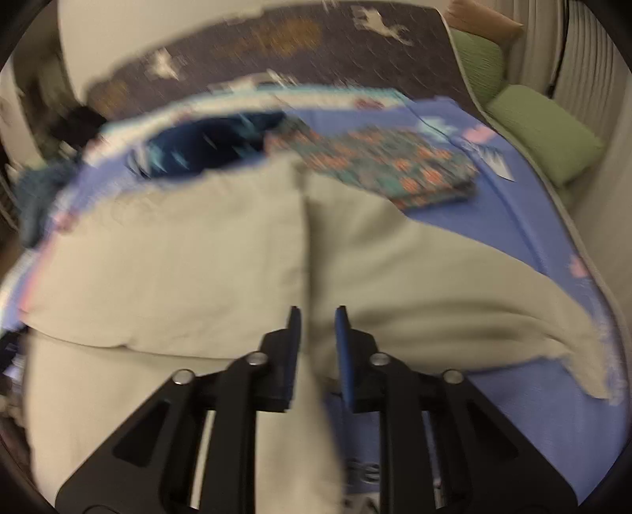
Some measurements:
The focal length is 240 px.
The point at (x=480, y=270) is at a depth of 16.8 centimeters.
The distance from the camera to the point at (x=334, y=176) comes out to 21.0 centimeters.
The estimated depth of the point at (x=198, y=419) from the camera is 5.7 centimeters.
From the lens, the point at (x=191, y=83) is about 71.1 centimeters away.
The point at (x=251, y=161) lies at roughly 32.4 centimeters from the camera.
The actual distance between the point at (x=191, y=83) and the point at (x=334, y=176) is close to 93.7 centimeters.
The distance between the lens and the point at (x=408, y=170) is 21.5 centimeters.
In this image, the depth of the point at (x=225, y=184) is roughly 25.4 centimeters.
